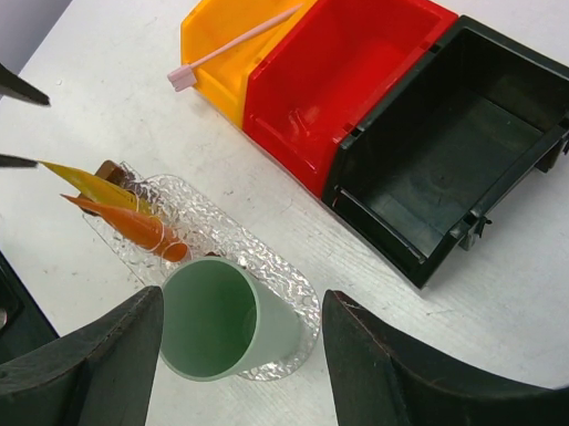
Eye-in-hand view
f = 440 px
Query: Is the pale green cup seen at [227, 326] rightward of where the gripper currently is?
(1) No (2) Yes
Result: 1
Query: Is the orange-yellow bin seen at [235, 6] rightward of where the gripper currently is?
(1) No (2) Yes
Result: 1
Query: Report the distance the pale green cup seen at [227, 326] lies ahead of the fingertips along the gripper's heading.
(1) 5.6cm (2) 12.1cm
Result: 2
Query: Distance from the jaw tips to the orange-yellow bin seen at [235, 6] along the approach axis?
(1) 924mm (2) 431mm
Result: 2
